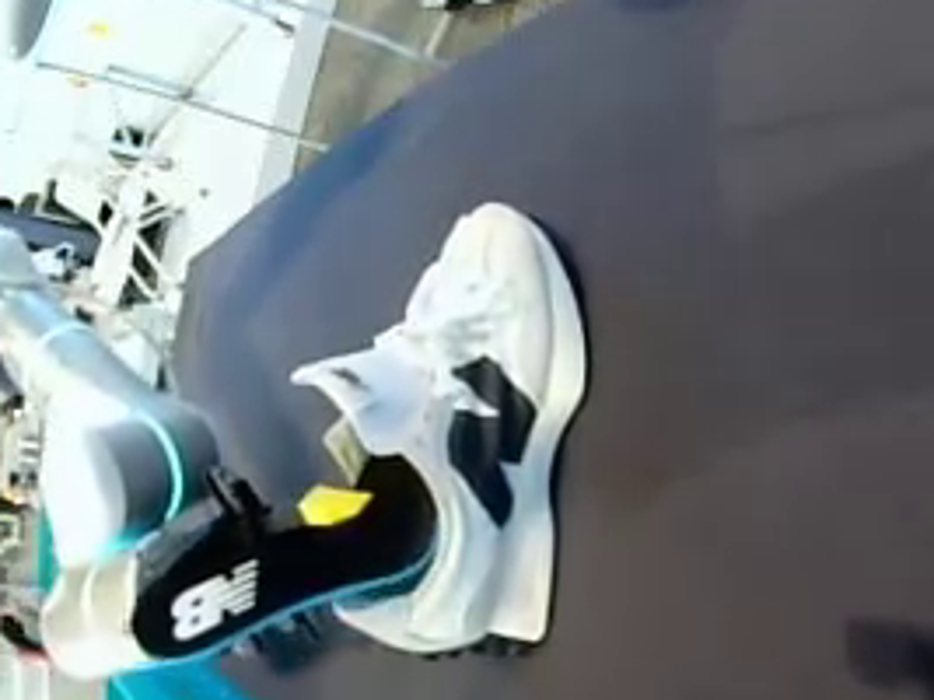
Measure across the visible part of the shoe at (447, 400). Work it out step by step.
Real size ≈ 22.4 cm
Opposite edges: (424, 273), (490, 635)
Size in the image = sqrt((490 - 424)^2 + (635 - 273)^2) = 368 px
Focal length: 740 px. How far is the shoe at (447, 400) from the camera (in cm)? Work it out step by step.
Depth = focal length * real size / size in the image = 740 * 22.4 / 368 = 45.0 cm
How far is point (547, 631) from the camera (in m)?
0.449
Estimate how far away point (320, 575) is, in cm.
36.8
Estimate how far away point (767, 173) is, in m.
0.376
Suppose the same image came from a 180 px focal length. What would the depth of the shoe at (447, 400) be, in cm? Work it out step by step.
Depth = focal length * real size / size in the image = 180 * 22.4 / 368 = 11.0 cm
